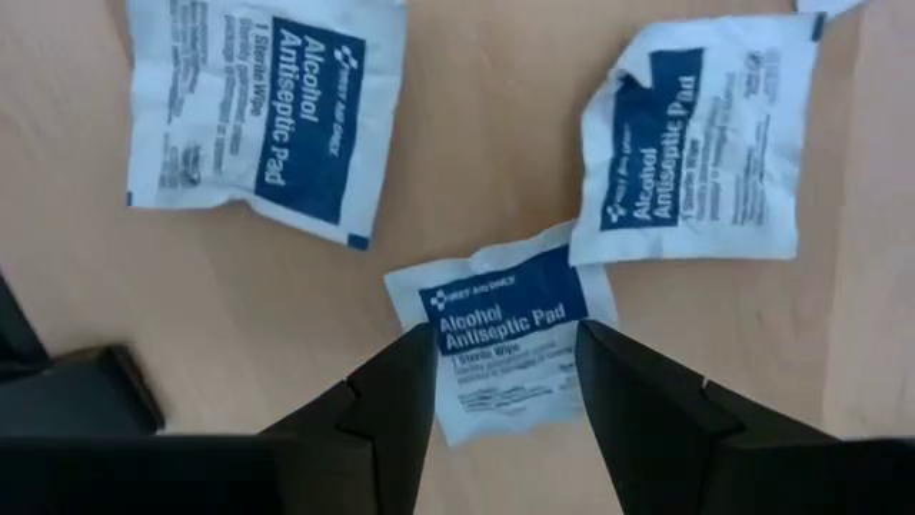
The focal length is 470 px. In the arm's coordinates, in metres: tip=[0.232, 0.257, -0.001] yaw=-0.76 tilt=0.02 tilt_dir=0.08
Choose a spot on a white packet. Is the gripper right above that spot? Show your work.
White packet: at (268, 73)
Going straight down, the gripper lands at: (505, 338)
Offset right in the image ≈ -0.045 m
Offset up in the image ≈ 0.058 m
Image right, in the arm's axes = (cos(yaw), sin(yaw)) = (cos(-0.76), sin(-0.76)) = (0.725, -0.689)
Image up, in the arm's axes = (-sin(yaw), cos(yaw)) = (0.689, 0.725)
Move = offset right × image right + offset up × image up = -0.045 × (0.725, -0.689) + 0.058 × (0.689, 0.725) = (0.007, 0.073) m
Target = tip + move = (0.232, 0.257) + (0.007, 0.073) = (0.239, 0.330) m
Length of the move = √(0.007² + 0.073²) = 0.073 m
Lined up (within 0.02 m)? 0.073 ≥ 0.02, so no
